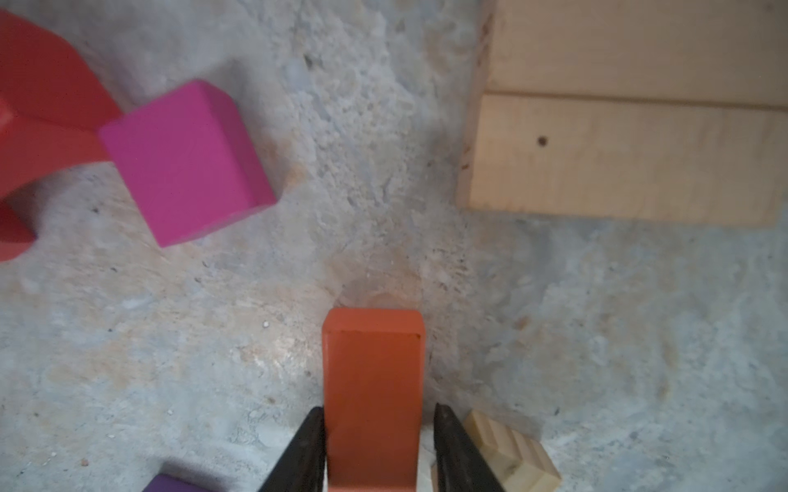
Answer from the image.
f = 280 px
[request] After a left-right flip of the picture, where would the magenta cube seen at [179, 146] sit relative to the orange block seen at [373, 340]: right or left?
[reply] Right
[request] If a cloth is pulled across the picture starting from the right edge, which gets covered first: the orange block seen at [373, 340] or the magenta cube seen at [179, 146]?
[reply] The orange block
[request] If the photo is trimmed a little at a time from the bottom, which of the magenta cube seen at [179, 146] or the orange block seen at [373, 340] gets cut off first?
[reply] The orange block
